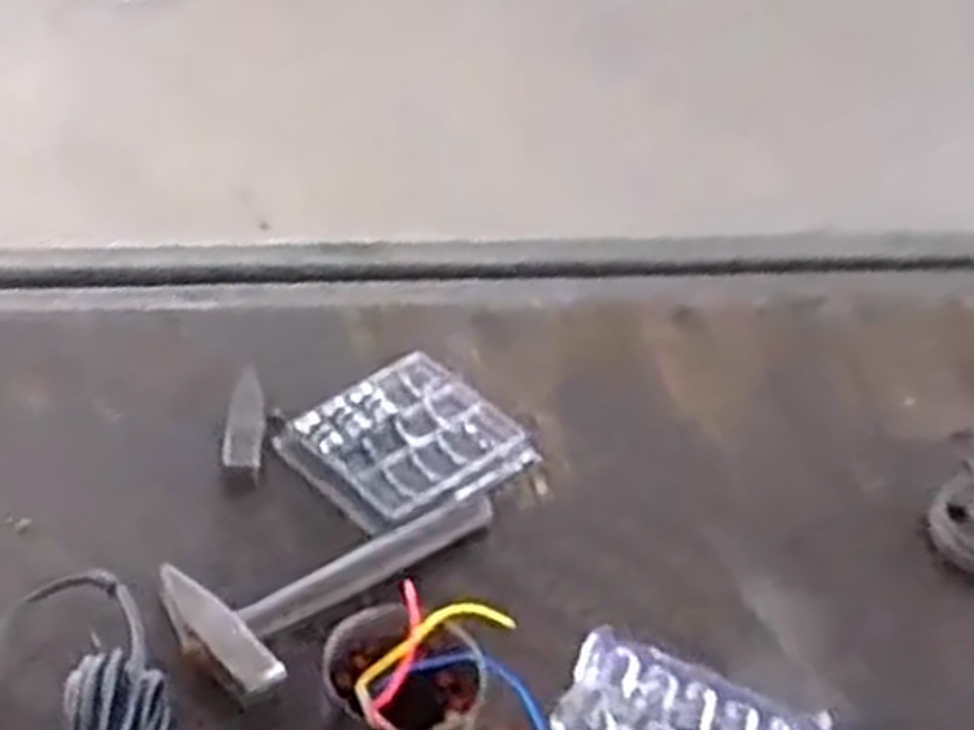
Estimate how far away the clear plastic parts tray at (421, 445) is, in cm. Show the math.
Edge pixels: (274, 440), (538, 463)
True span ≈ 22.1 cm
Apparent span = sqrt((538 - 274)^2 + (463 - 440)^2) = 265 px
Focal length ≈ 1380 px
Depth = focal length * true span / apparent span = 1380 * 22.1 / 265 = 115.1 cm
